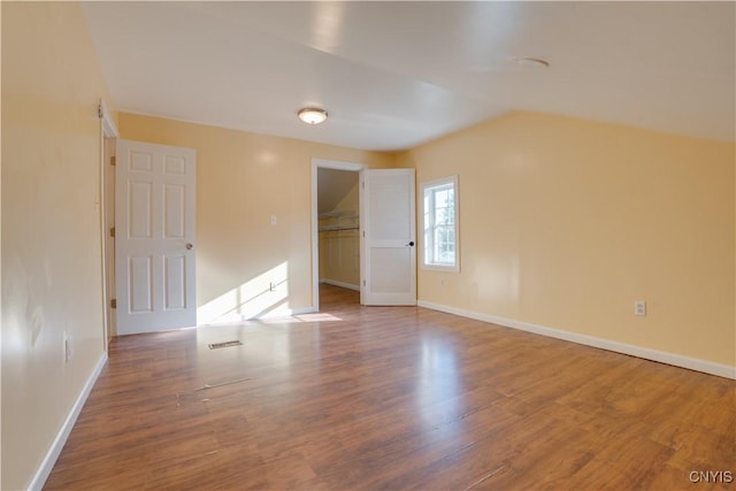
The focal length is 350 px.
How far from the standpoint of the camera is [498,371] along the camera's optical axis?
2471mm

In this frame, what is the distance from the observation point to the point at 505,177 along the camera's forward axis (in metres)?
3.84

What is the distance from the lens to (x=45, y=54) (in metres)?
1.55

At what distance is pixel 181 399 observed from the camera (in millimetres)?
2080

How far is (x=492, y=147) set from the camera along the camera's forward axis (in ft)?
13.0

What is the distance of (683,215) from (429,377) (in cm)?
223

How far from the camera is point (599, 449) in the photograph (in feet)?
5.12

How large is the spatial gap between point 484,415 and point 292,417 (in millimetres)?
1029

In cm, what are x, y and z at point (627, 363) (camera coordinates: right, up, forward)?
(198, -91, 265)

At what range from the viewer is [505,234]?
151 inches

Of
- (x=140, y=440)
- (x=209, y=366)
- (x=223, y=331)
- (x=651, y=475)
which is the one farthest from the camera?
(x=223, y=331)

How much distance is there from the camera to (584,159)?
123 inches

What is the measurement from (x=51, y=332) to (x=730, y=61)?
3.13m

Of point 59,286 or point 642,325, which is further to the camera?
point 642,325

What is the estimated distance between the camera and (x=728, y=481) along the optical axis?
135cm

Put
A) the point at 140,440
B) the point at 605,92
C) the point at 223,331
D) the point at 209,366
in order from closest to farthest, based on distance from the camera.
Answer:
the point at 140,440 < the point at 605,92 < the point at 209,366 < the point at 223,331

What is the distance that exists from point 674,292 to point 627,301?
33cm

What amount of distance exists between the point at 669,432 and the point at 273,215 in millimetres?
4070

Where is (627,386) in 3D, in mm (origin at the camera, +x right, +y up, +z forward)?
(1665, -908, 2225)

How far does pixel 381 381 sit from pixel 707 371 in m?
2.31

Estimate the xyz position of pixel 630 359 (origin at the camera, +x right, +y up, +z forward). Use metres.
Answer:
(2.09, -0.91, 2.75)

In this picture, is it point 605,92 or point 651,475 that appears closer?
point 651,475

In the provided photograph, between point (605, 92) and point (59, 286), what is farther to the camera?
point (605, 92)
